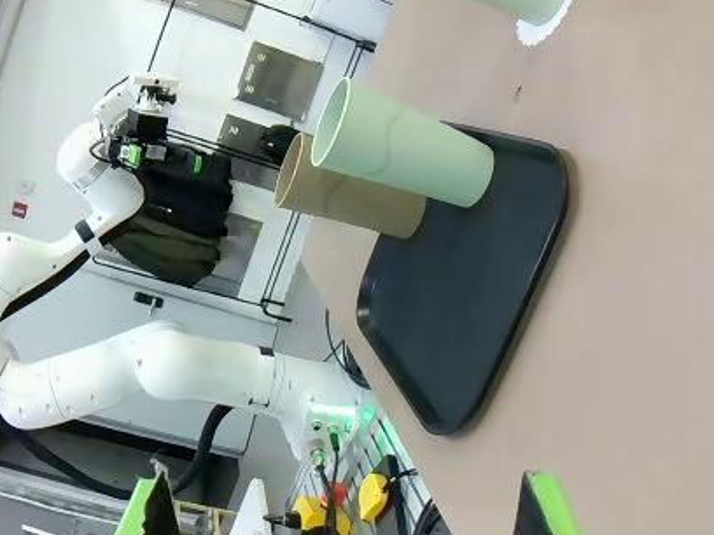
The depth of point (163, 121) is 37in.
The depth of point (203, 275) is 166in.
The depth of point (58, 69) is 150in.
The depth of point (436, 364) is 23in.
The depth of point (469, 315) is 22in.
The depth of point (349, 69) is 170in.
